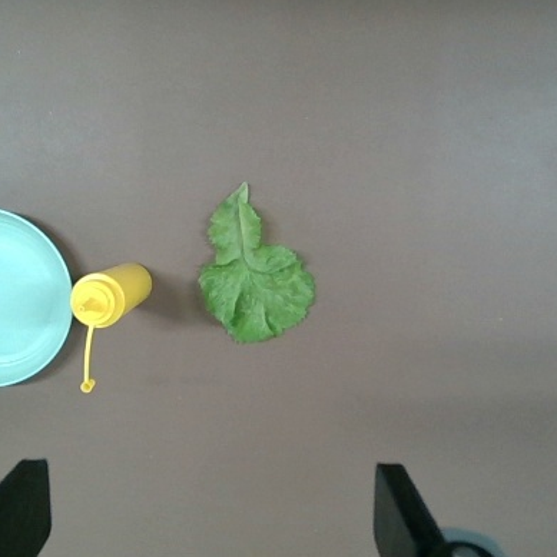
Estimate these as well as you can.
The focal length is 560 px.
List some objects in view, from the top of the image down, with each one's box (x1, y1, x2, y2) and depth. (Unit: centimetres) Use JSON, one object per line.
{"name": "green leaf", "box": [199, 183, 315, 342], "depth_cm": 60.5}
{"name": "yellow squeeze bottle", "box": [70, 263, 152, 394], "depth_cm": 46.6}

